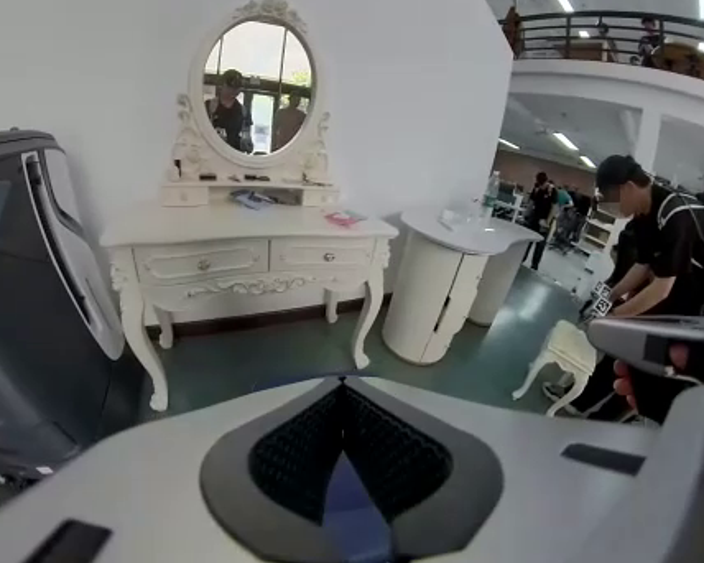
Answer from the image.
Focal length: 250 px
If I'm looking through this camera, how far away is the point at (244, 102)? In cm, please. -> The point at (244, 102) sits about 80 centimeters away.
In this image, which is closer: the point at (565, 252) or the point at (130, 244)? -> The point at (130, 244) is the nearer one.
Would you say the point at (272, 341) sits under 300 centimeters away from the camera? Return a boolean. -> True
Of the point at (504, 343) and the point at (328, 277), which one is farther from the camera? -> It would be the point at (504, 343).
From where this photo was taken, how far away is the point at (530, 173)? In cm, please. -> 491 centimeters from the camera.
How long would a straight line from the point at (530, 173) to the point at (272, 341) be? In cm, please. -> That's roughly 658 centimeters.
